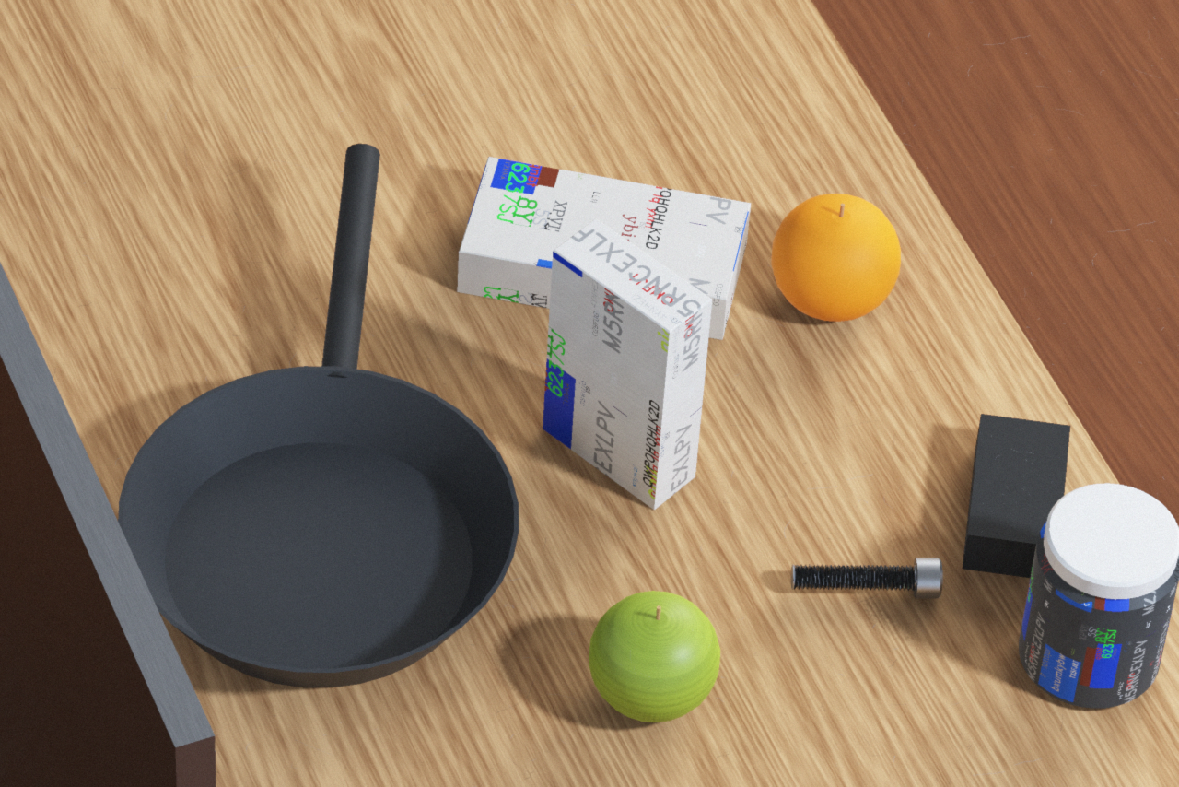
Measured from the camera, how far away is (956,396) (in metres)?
2.932

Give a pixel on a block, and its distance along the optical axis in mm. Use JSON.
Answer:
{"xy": [1012, 491], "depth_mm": 2838}

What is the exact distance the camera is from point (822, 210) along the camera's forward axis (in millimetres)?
2931

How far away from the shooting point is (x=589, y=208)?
2972mm

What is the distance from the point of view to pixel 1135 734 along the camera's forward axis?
9.052ft

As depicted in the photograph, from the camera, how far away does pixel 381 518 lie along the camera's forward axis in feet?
9.312

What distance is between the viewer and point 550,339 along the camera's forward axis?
111.54 inches

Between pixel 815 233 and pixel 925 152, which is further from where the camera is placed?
pixel 925 152

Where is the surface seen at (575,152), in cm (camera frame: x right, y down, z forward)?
(-0.9, -15.8, 305.9)

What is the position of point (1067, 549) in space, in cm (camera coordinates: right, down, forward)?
(27.7, 9.0, 269.8)

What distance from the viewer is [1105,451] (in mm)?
3926

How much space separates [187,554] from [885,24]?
159.5 cm

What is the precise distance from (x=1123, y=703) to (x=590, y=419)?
1.208 feet

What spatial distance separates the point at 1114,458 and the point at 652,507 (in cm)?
113.8

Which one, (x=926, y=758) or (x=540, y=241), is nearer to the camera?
(x=926, y=758)

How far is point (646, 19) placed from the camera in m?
3.146

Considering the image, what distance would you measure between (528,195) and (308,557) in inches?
12.10

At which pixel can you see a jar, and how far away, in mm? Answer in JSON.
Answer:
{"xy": [1100, 596], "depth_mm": 2692}

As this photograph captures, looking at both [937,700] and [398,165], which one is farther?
[398,165]
